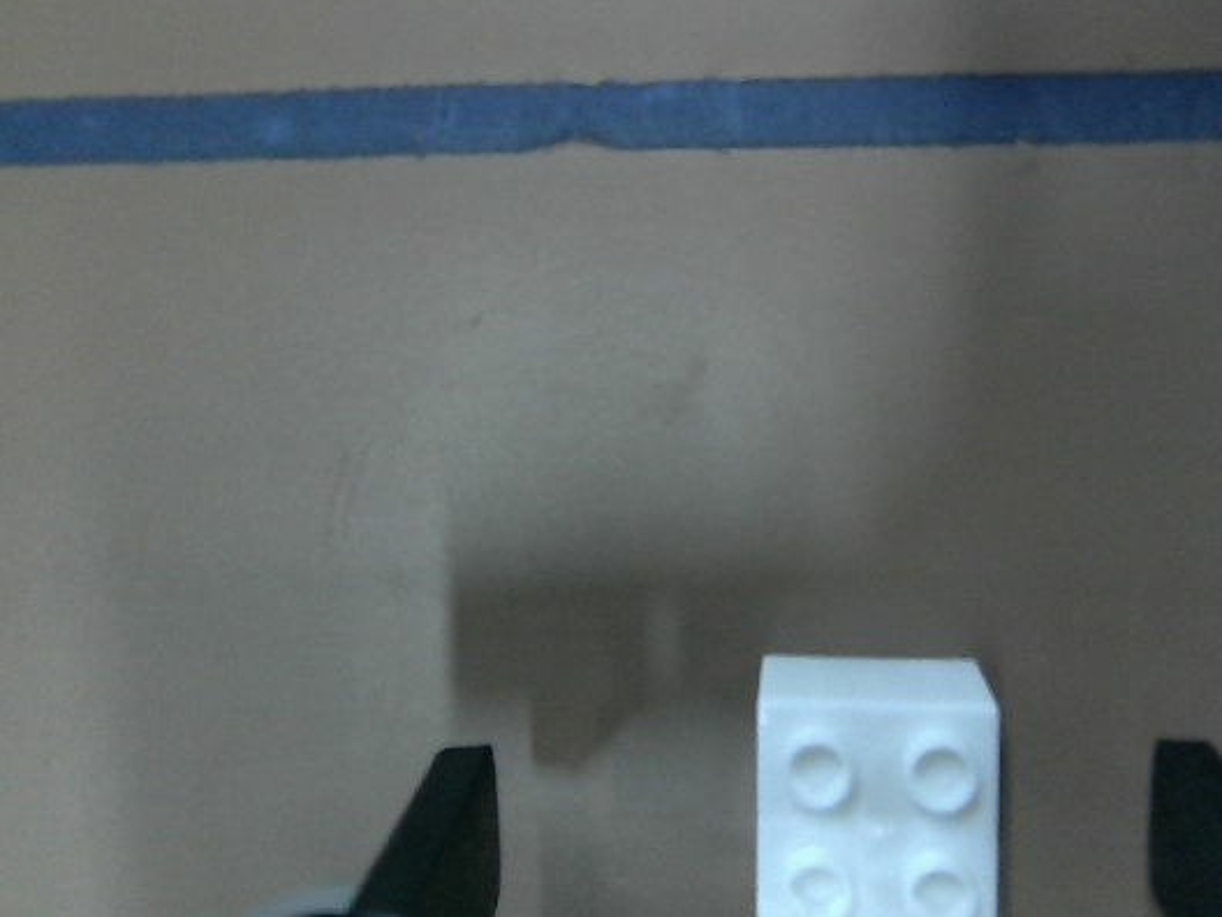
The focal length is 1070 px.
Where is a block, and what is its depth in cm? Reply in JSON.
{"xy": [875, 749], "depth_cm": 14.4}
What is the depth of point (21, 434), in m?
0.172
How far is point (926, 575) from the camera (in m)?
0.164
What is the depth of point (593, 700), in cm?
16.9
